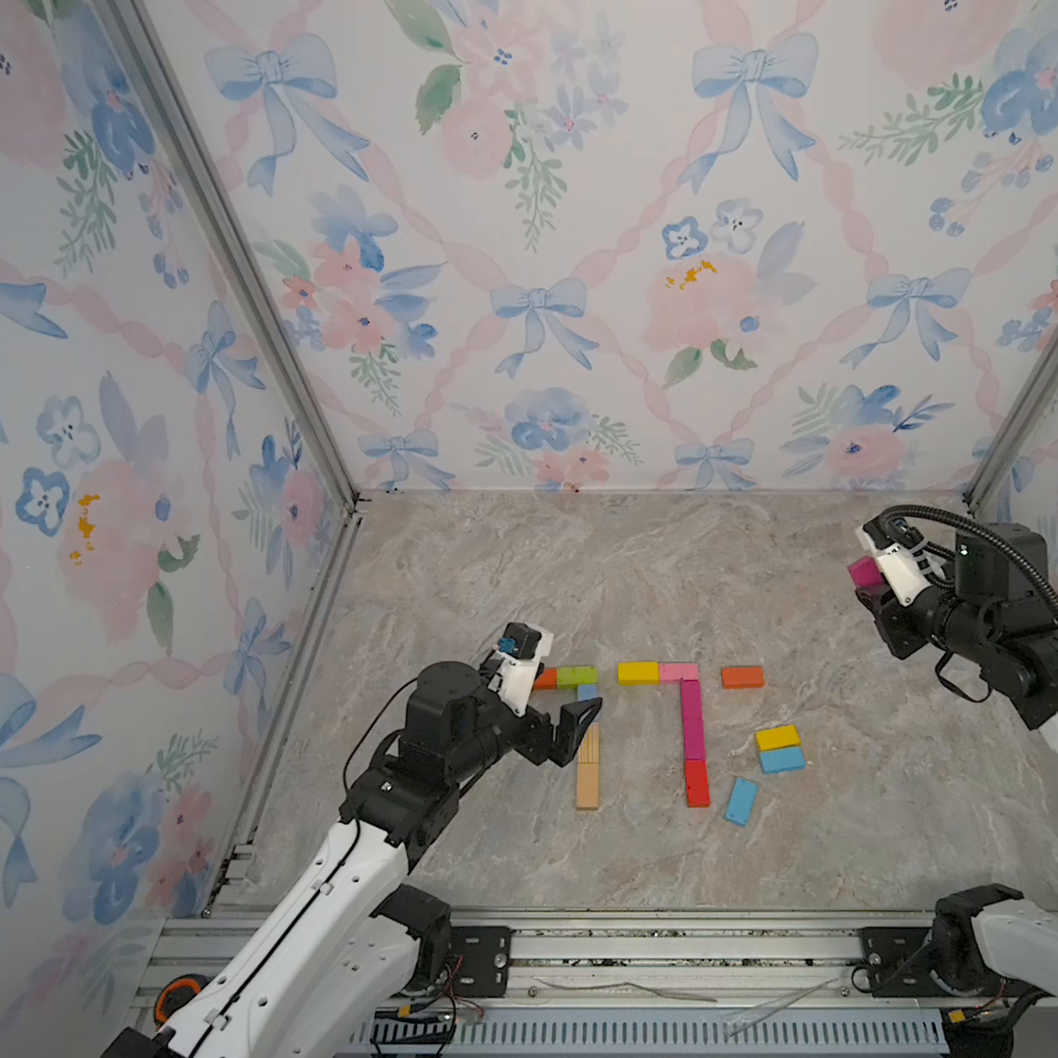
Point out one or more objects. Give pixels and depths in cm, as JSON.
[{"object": "magenta block", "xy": [694, 728], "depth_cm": 94.4}, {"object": "green block", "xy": [568, 677], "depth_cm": 98.3}, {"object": "yellow block", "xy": [629, 673], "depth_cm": 98.7}, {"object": "blue block", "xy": [773, 762], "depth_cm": 91.2}, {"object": "red block", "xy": [698, 791], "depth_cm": 88.6}, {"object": "magenta block", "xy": [691, 702], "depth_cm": 97.0}]
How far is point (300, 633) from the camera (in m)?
1.101
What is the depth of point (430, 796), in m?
0.581
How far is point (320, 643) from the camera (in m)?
1.053
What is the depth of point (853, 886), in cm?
81.5
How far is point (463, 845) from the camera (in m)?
0.844
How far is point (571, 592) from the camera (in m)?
1.099
